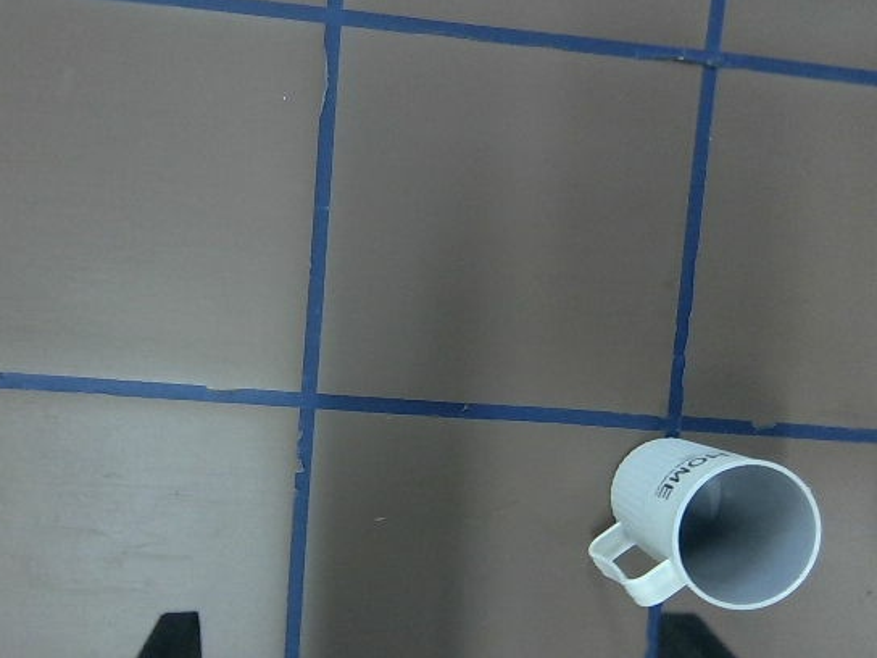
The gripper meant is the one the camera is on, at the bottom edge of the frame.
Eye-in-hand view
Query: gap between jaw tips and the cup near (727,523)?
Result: I'd put it at 38.6 centimeters.
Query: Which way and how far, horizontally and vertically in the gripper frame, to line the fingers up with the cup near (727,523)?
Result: The gripper should go 21.6 centimeters right and 7.9 centimeters down.
